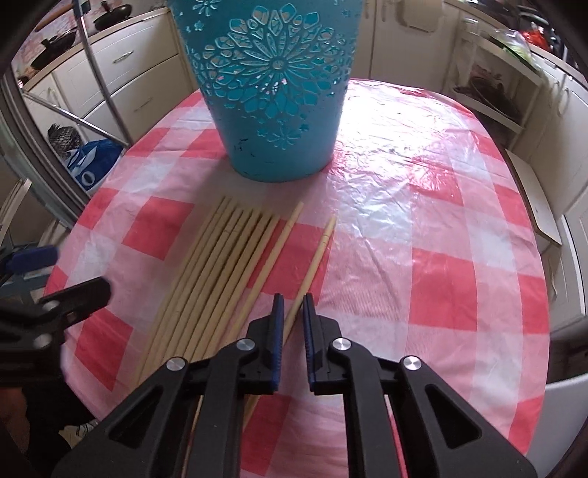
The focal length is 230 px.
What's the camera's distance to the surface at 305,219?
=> Around 17.7cm.
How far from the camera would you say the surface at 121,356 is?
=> The surface at 121,356 sits about 12.0cm away.
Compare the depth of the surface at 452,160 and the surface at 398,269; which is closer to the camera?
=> The closer one is the surface at 398,269.
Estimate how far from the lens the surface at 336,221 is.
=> Somewhere near 17.5cm.
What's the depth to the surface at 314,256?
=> Estimated at 16.1cm.
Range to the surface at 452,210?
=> That's 17.8cm.
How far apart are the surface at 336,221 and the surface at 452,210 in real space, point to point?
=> Approximately 12.2cm.
